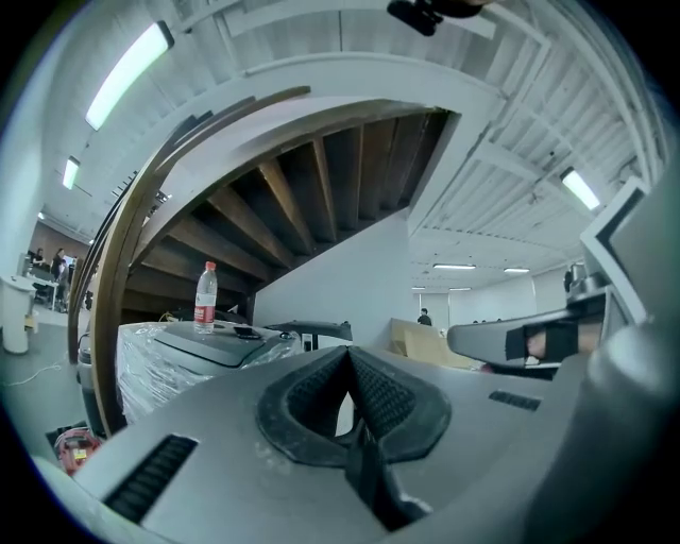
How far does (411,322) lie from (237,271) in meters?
1.690

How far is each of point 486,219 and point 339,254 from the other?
239.2 centimetres

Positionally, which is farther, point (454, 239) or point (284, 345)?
point (454, 239)

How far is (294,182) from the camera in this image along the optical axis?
87.0 centimetres

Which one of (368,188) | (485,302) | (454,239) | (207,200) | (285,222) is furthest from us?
(485,302)

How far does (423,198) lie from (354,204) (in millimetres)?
800

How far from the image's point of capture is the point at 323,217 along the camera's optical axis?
1233 mm

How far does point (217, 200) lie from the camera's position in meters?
0.598

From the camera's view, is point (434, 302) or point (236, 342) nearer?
point (236, 342)

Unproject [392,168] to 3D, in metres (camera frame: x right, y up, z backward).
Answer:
(0.417, 0.848, -1.179)

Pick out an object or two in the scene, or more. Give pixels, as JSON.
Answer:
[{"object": "wrapped machine", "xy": [191, 357]}]

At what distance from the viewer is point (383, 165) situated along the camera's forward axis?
1.025m

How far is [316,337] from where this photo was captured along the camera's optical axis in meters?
1.046

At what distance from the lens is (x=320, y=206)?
110.2 cm

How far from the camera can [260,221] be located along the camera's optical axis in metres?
0.991

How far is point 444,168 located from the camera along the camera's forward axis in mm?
1096

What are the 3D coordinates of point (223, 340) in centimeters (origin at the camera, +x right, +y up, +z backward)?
(-33.5, -20.0, -37.0)

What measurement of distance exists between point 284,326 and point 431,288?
473.1 centimetres
